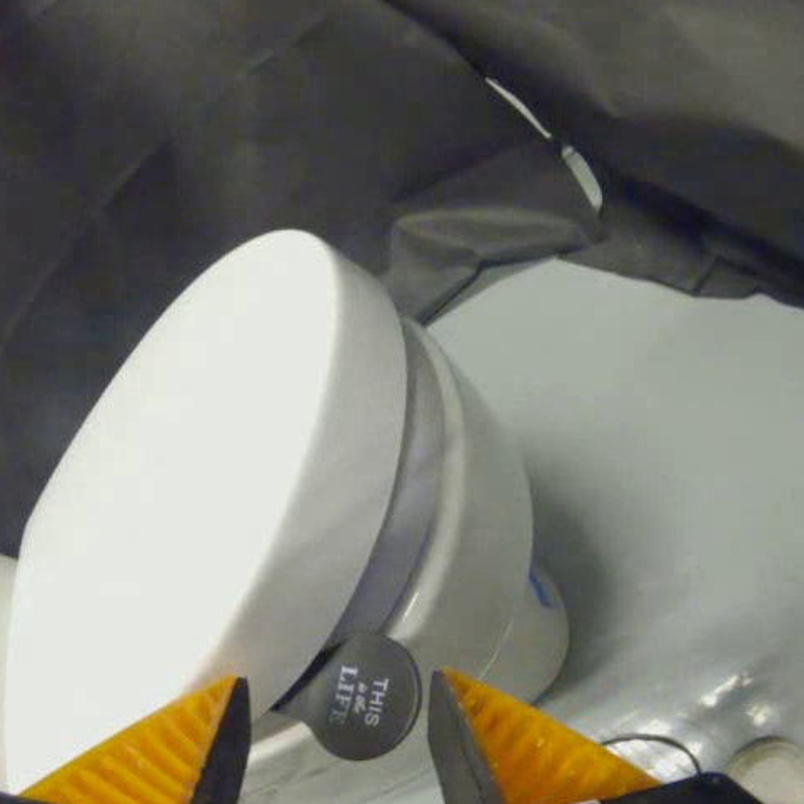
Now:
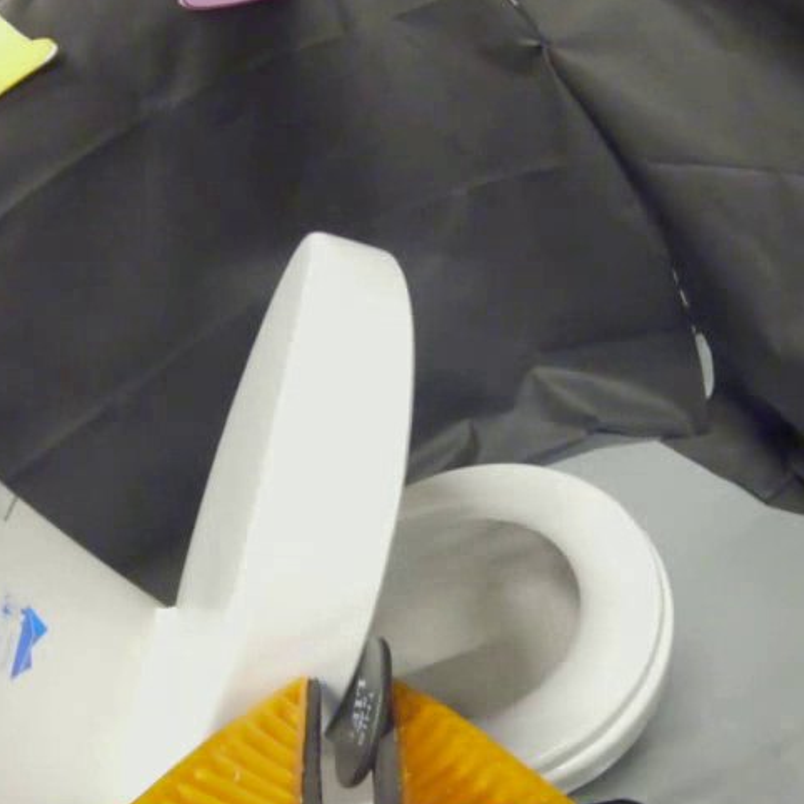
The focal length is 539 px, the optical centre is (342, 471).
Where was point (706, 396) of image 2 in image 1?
[594, 202]
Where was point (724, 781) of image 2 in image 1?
[733, 660]
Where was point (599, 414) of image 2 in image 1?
[477, 246]
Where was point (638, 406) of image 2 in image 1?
[517, 228]
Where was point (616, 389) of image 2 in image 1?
[488, 217]
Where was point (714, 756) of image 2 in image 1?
[712, 628]
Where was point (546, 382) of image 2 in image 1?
[412, 231]
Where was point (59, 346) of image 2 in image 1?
out of view
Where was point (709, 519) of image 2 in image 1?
[633, 336]
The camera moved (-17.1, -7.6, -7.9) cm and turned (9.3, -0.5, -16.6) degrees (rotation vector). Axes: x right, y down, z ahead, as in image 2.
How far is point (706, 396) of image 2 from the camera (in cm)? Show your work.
Match in image 1: (594, 202)
Lens distortion: too large to triangulate
Depth ≈ 86.4 cm
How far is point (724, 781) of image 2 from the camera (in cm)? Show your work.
Match in image 1: (733, 660)
Lens distortion: too large to triangulate
Depth ≈ 39.1 cm
